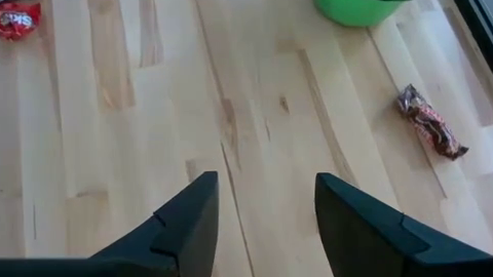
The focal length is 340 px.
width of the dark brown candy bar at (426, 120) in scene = 3.1cm
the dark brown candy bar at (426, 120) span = 9.4cm
